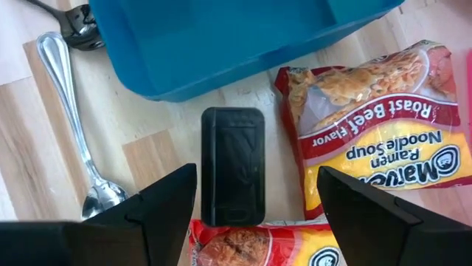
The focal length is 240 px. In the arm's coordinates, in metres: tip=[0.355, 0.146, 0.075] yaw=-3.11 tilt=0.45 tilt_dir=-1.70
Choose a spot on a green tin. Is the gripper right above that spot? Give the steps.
Green tin: pixel (232, 165)
Going straight down, the gripper lands at: (258, 174)
Error right in the image ≈ -0.013 m
Error up in the image ≈ 0.003 m
Image right, in the arm's axes = (cos(yaw), sin(yaw)) = (cos(-3.11), sin(-3.11)) = (-1.000, -0.032)
Image up, in the arm's axes = (-sin(yaw), cos(yaw)) = (0.032, -1.000)
Move = error right × image right + error up × image up = -0.013 × (-1.000, -0.032) + 0.003 × (0.032, -1.000) = (0.013, -0.003) m
New position = tip + move = (0.355, 0.146) + (0.013, -0.003) = (0.368, 0.143) m
Distance to move = √(0.013² + (-0.003)²) = 0.013 m
Lined up (within 0.02 m)? 0.013 < 0.02, so yes
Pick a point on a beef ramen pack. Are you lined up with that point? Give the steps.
Beef ramen pack: pixel (383, 117)
Going straight down, the gripper lands at: (258, 174)
Error right in the image ≈ 0.092 m
Error up in the image ≈ 0.033 m
Image right, in the arm's axes = (cos(yaw), sin(yaw)) = (cos(-3.11), sin(-3.11)) = (-1.000, -0.032)
Image up, in the arm's axes = (-sin(yaw), cos(yaw)) = (0.032, -1.000)
Move = error right × image right + error up × image up = 0.092 × (-1.000, -0.032) + 0.033 × (0.032, -1.000) = (-0.091, -0.036) m
New position = tip + move = (0.355, 0.146) + (-0.091, -0.036) = (0.264, 0.110) m
Distance to move = √((-0.091)² + (-0.036)²) = 0.098 m
Lined up (within 0.02 m)? 0.098 ≥ 0.02, so no
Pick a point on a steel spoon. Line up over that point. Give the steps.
Steel spoon: pixel (77, 132)
Going straight down, the gripper lands at: (258, 174)
Error right in the image ≈ -0.127 m
Error up in the image ≈ 0.026 m
Image right, in the arm's axes = (cos(yaw), sin(yaw)) = (cos(-3.11), sin(-3.11)) = (-1.000, -0.032)
Image up, in the arm's axes = (-sin(yaw), cos(yaw)) = (0.032, -1.000)
Move = error right × image right + error up × image up = -0.127 × (-1.000, -0.032) + 0.026 × (0.032, -1.000) = (0.128, -0.022) m
New position = tip + move = (0.355, 0.146) + (0.128, -0.022) = (0.483, 0.124) m
Distance to move = √(0.128² + (-0.022)²) = 0.130 m
Lined up before the move (within 0.02 m)? 0.130 ≥ 0.02, so no
